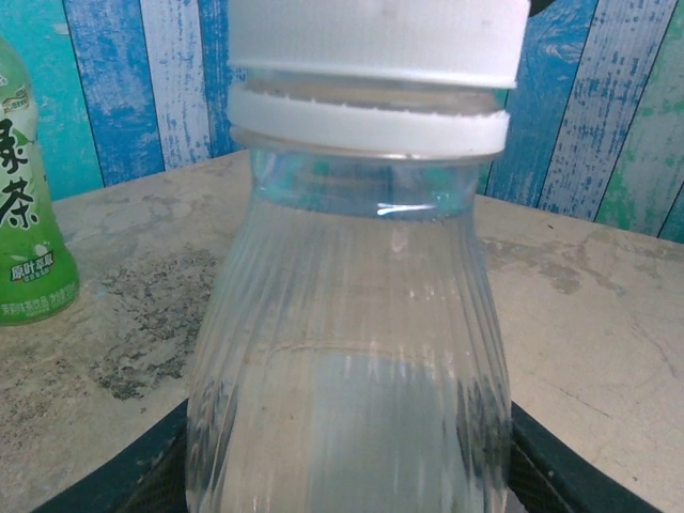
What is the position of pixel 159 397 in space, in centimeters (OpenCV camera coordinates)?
(-10.9, 8.3, 24.6)

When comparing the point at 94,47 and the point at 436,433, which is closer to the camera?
the point at 436,433

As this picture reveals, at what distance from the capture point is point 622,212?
58.5 cm

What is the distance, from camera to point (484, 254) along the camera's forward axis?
44.3 cm

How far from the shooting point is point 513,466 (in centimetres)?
7.0

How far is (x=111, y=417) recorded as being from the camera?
231mm

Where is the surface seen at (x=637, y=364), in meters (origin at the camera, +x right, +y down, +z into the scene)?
(0.216, 0.079, 0.304)

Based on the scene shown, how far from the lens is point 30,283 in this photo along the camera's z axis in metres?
0.28

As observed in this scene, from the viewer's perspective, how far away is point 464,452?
6.8 cm

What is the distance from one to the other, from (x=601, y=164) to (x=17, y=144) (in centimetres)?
64.7

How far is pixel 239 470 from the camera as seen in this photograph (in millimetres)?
64

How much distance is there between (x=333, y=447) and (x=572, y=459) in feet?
0.12

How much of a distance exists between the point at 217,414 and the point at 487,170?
0.66 m

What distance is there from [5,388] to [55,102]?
36.7 cm

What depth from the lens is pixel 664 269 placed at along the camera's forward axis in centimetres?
44.4

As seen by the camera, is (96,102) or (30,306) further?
(96,102)

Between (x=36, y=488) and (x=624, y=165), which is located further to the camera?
(x=624, y=165)
